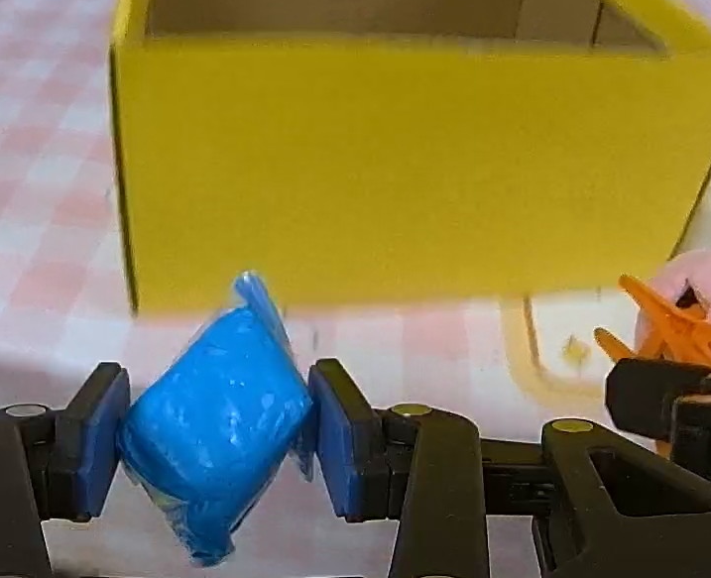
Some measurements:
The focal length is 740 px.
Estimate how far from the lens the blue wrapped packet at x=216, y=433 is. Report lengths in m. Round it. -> 0.13 m.
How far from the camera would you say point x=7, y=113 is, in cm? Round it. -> 37 cm.
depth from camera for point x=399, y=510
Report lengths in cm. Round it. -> 10 cm.
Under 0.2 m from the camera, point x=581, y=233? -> No.
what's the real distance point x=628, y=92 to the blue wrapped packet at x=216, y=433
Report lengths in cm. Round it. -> 20 cm.
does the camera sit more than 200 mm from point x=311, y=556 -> Yes.
